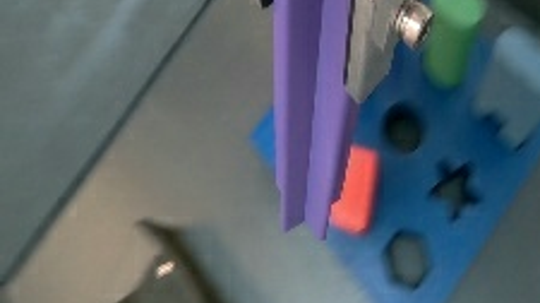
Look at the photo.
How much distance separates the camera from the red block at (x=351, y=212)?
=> 32.8 centimeters
